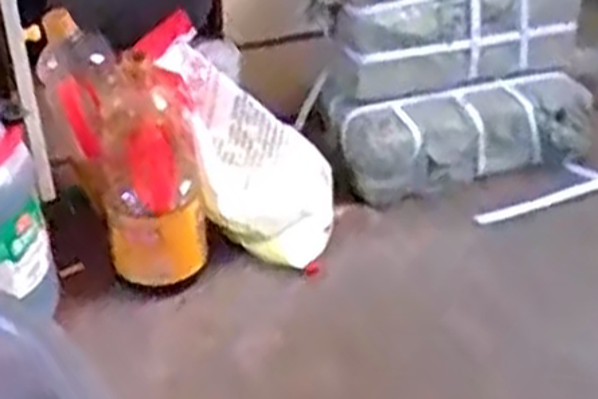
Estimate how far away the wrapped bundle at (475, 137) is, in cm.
130.3
